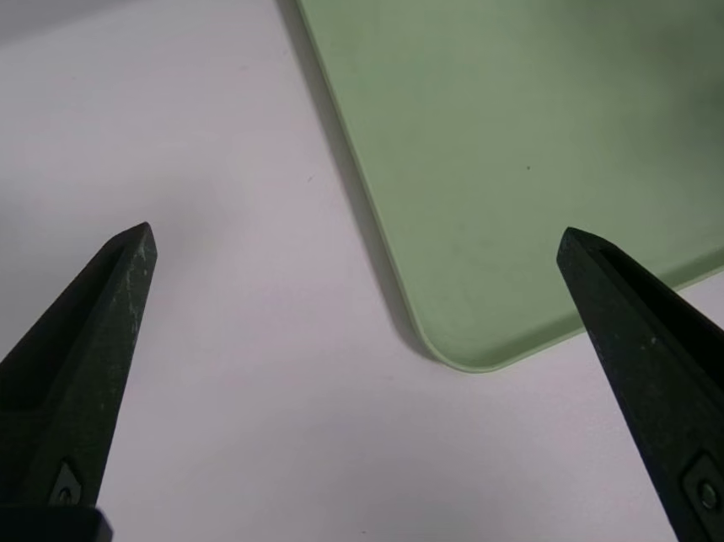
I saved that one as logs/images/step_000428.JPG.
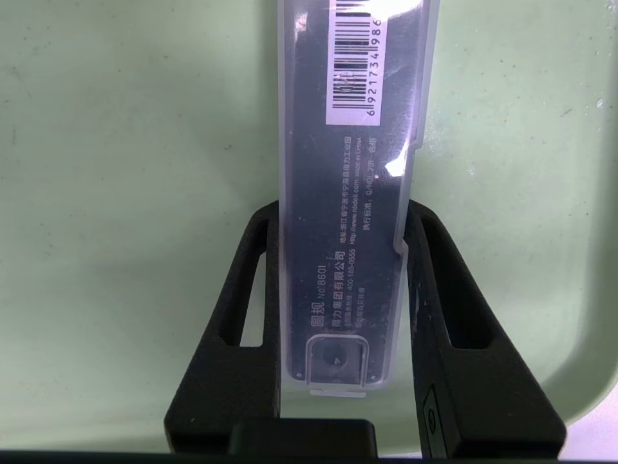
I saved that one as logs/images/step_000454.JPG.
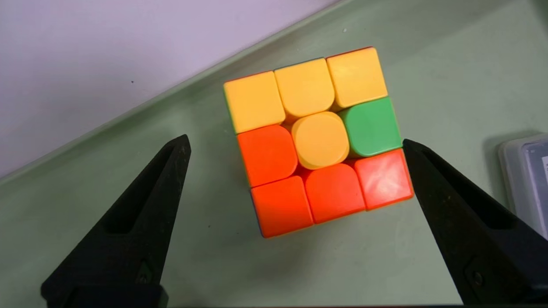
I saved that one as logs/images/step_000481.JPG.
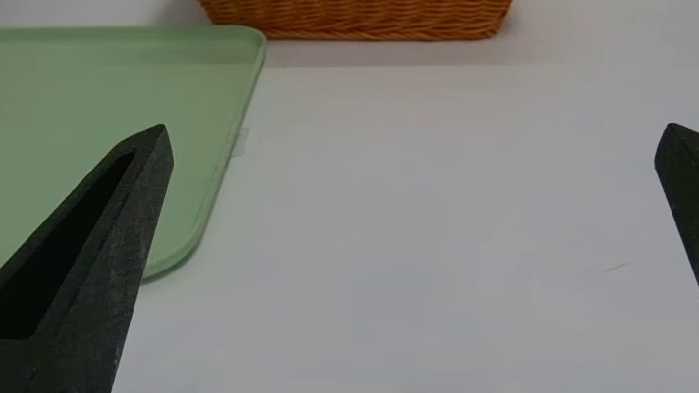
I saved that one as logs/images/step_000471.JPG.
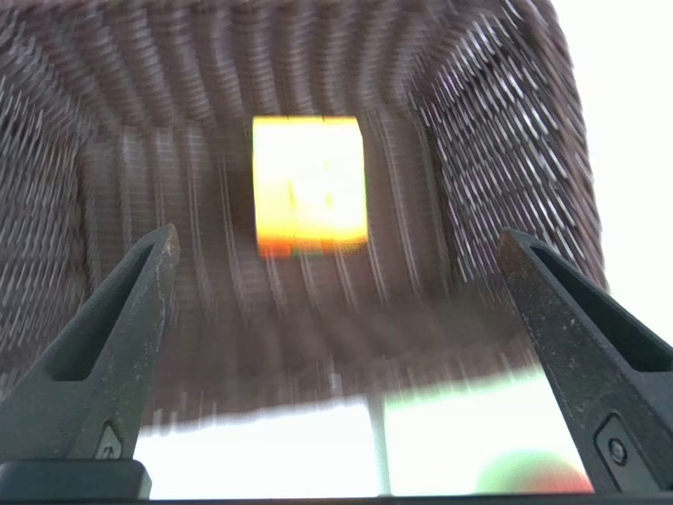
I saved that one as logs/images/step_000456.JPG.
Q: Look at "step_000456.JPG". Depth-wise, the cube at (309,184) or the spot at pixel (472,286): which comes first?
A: the cube at (309,184)
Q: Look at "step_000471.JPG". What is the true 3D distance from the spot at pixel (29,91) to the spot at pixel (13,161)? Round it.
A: 9 cm
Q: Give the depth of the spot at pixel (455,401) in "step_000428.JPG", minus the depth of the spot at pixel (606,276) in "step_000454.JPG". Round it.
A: 15 cm
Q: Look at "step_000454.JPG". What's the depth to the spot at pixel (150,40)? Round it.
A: 11 cm
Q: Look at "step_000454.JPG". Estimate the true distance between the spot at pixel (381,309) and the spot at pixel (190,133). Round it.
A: 7 cm
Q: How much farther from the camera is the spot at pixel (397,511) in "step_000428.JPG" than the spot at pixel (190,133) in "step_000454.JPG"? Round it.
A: 16 cm
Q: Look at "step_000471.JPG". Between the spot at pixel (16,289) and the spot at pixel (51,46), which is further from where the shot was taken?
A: the spot at pixel (51,46)
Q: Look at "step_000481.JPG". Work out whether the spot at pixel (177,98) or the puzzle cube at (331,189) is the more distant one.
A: the spot at pixel (177,98)
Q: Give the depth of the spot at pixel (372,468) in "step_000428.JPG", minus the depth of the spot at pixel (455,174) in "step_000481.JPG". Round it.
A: 18 cm
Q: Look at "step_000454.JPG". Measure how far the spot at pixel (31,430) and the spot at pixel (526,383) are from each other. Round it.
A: 18 cm
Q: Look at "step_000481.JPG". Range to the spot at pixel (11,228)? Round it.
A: 15 cm
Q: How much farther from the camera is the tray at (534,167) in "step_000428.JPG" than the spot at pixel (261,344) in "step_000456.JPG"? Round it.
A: 5 cm
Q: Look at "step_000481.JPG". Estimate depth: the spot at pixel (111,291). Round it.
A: 6 cm
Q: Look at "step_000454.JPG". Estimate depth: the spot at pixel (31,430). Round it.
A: 16 cm
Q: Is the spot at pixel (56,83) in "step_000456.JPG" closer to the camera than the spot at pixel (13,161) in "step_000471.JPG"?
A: yes
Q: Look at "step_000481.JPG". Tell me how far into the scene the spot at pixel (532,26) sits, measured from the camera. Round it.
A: 16 cm
